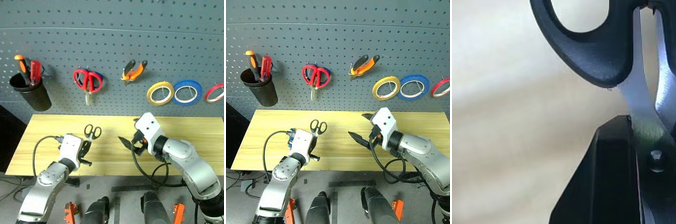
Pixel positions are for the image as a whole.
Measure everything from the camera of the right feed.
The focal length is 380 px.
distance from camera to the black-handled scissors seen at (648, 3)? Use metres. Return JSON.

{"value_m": 0.091}

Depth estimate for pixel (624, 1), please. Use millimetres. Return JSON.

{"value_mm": 90}

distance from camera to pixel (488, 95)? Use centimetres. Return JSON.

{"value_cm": 23.3}

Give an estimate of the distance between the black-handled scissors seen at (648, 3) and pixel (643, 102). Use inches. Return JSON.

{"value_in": 1.0}

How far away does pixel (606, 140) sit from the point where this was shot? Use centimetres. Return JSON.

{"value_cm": 7.8}

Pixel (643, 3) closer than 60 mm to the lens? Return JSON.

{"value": false}

